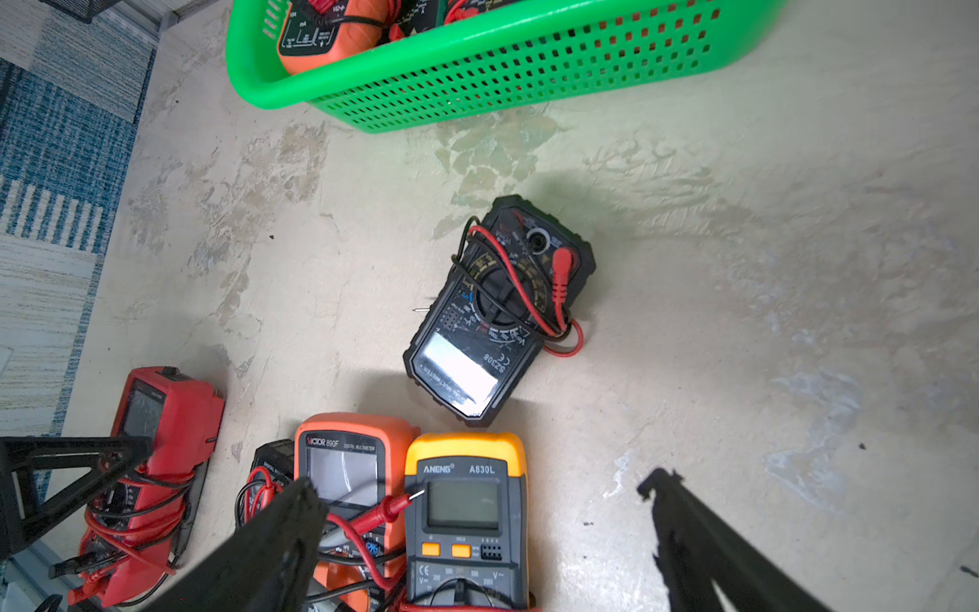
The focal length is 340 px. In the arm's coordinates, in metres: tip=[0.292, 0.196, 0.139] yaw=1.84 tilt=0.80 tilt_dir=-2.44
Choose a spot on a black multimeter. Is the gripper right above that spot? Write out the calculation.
Black multimeter: pixel (498, 312)
Where the gripper would land: (567, 444)
Offset right in the image ≈ -0.027 m
Offset up in the image ≈ 0.068 m
Image right, in the arm's axes = (cos(yaw), sin(yaw)) = (cos(1.84), sin(1.84)) = (-0.266, 0.964)
Image up, in the arm's axes = (-sin(yaw), cos(yaw)) = (-0.964, -0.266)
Move = offset right × image right + offset up × image up = -0.027 × (-0.266, 0.964) + 0.068 × (-0.964, -0.266) = (-0.058, -0.044) m
New position = tip + move = (0.292, 0.196) + (-0.058, -0.044) = (0.234, 0.152) m
Length of the move = √((-0.058)² + (-0.044)²) = 0.073 m
Lined up (within 0.02 m)? 0.073 ≥ 0.02, so no
